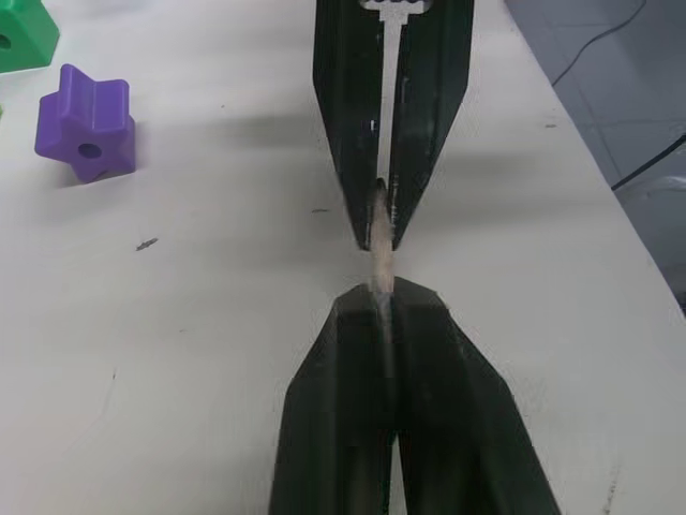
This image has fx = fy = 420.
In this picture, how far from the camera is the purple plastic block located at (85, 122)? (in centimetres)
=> 15.0 cm
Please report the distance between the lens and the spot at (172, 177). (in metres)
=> 0.166 m
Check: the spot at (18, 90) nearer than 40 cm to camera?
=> yes
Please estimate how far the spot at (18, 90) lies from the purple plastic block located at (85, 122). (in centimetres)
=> 9.7 cm
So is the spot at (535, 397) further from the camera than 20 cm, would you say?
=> no
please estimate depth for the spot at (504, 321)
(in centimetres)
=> 12.3 cm
